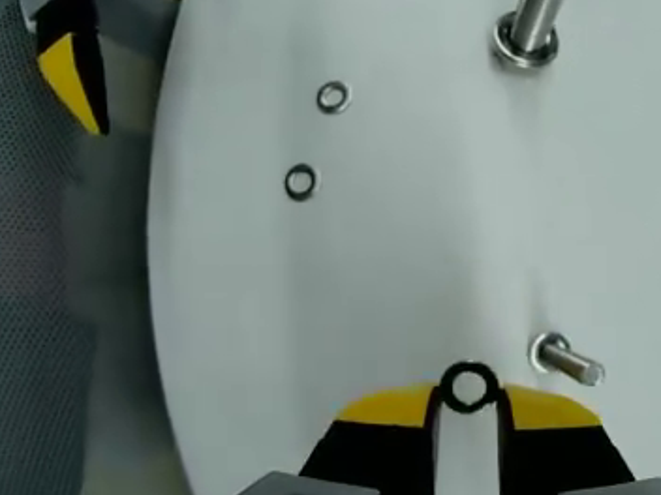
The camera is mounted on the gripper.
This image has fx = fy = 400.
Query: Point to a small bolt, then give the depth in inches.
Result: 568,360, 5 in
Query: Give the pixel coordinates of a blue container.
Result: no blue container in this image
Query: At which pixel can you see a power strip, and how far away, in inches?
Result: no power strip in view
